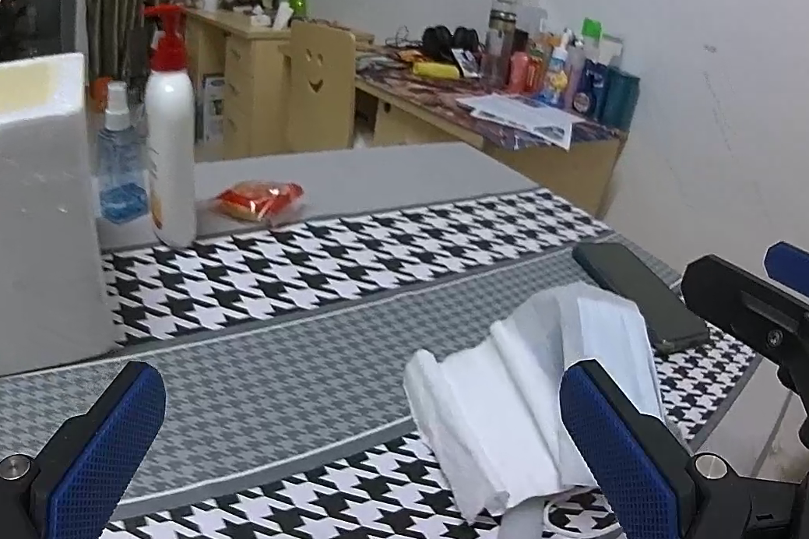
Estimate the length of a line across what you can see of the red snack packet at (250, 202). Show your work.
True size: about 8.2 cm
Edges: (213, 202), (298, 202)
Size in pixels = 298 - 213 = 85 px
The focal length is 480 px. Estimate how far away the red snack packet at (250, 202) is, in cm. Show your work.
Depth = focal length * true size / size in pixels = 480 * 8.2 / 85 = 46.3 cm
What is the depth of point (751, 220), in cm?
84.8
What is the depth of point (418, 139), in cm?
100.1
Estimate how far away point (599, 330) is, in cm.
23.1
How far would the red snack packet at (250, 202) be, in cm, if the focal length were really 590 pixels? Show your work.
Depth = focal length * true size / size in pixels = 590 * 8.2 / 85 = 56.9 cm
